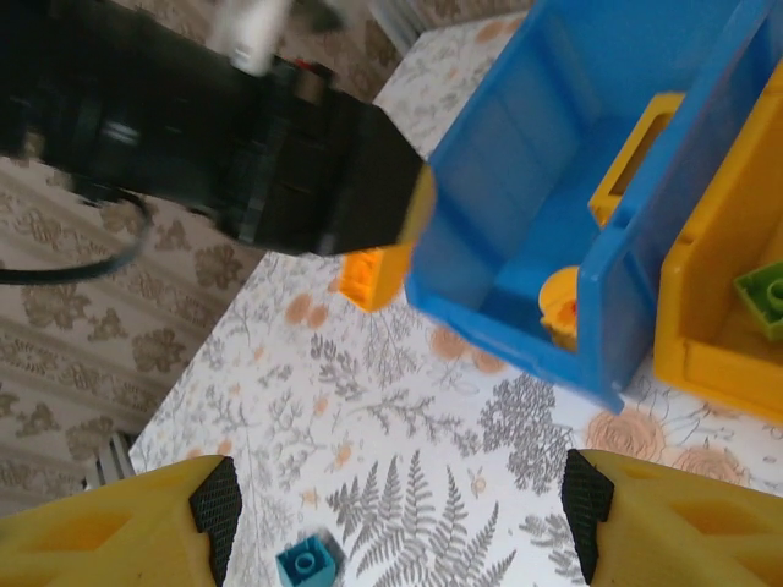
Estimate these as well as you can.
I need the small blue lego at (x=306, y=565) at the stray green brick at (x=760, y=287). Do I move it left or right in the picture?
=> right
Based on this camera view, which vertical direction (up or down) moves the gripper toward the small blue lego at (x=306, y=565)?
=> down
On screen, relative to the stray green brick at (x=760, y=287), is the small blue lego at (x=306, y=565) up or down?
=> down
